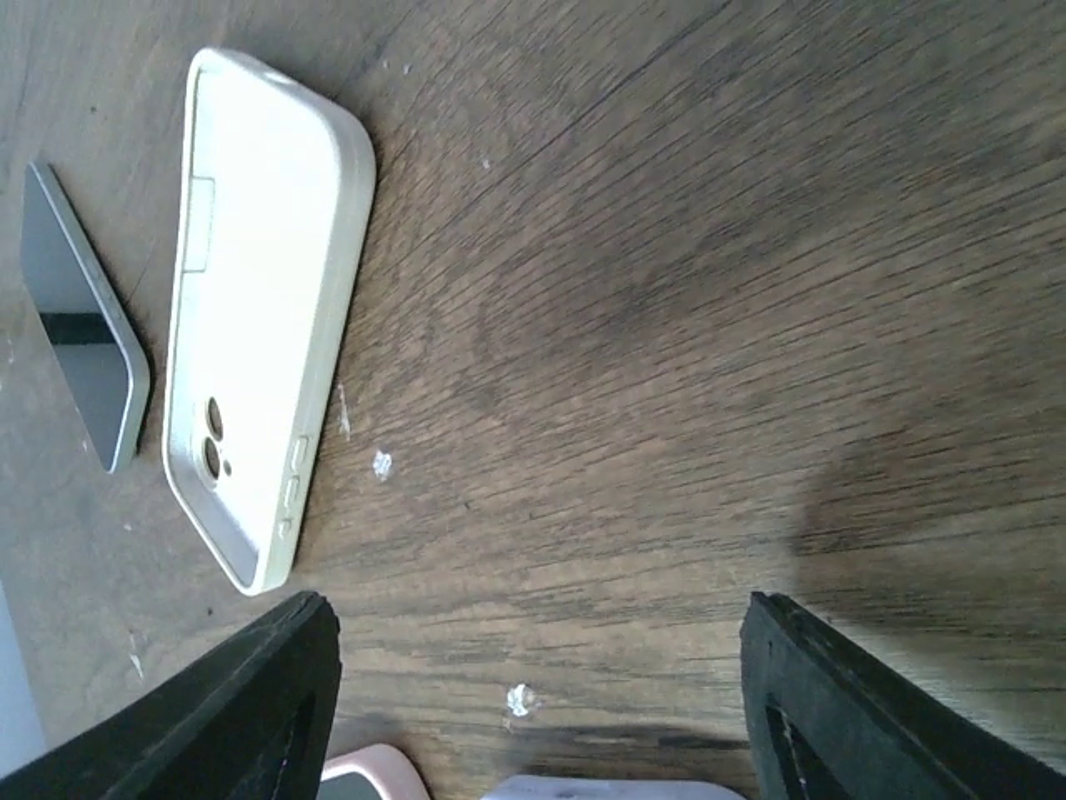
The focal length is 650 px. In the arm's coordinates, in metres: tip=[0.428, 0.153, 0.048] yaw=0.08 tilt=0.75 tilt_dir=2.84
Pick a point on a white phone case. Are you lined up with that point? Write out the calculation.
White phone case: pixel (275, 159)
Going straight down, the gripper lands at: (653, 565)
Offset right in the image ≈ -0.110 m
Offset up in the image ≈ 0.082 m
Image right, in the arm's axes = (cos(yaw), sin(yaw)) = (cos(0.08), sin(0.08)) = (0.997, 0.080)
Image up, in the arm's axes = (-sin(yaw), cos(yaw)) = (-0.080, 0.997)
Move = offset right · image right + offset up · image up = -0.110 · (0.997, 0.080) + 0.082 · (-0.080, 0.997) = (-0.116, 0.073) m
Target = tip + move = (0.428, 0.153) + (-0.116, 0.073) = (0.312, 0.226) m
Distance to move = √((-0.116)² + 0.073²) = 0.137 m
Lined up (within 0.02 m)? 0.137 ≥ 0.02, so no
